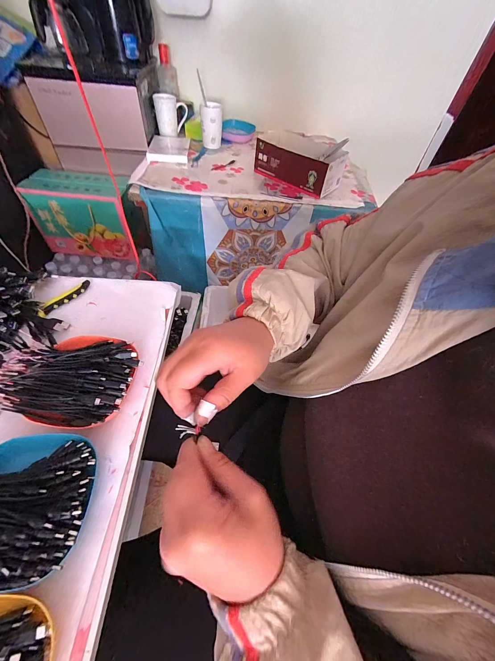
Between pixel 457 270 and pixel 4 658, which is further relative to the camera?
pixel 4 658

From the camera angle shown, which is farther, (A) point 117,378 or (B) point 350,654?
(A) point 117,378

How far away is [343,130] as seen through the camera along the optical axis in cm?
128.2

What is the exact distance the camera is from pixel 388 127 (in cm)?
126.7

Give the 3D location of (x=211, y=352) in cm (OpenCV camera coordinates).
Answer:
(-3.0, 1.8, 21.6)

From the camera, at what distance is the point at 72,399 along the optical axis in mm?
338

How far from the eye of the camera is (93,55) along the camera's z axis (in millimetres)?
792

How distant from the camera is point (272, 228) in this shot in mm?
800

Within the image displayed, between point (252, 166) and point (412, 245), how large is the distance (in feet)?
2.613

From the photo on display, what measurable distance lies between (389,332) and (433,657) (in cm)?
18.3

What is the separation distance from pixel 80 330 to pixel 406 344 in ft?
1.585

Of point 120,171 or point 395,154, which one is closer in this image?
point 120,171

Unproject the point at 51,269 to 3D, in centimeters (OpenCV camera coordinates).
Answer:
(-70.7, -21.8, 94.8)

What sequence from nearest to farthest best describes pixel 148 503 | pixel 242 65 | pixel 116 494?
pixel 116 494 → pixel 148 503 → pixel 242 65

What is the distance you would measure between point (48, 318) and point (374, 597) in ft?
1.785

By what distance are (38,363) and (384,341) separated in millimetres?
421

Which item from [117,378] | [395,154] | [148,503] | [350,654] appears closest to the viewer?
[350,654]

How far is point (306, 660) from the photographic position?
15.1 centimetres

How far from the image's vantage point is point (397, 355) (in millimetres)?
190

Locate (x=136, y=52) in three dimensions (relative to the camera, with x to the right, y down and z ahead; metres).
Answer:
(-0.335, -0.836, 0.791)

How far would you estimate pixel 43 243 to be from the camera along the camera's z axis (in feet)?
3.105

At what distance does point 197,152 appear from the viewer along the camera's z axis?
904 mm

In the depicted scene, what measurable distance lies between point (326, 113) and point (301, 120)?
0.112 metres
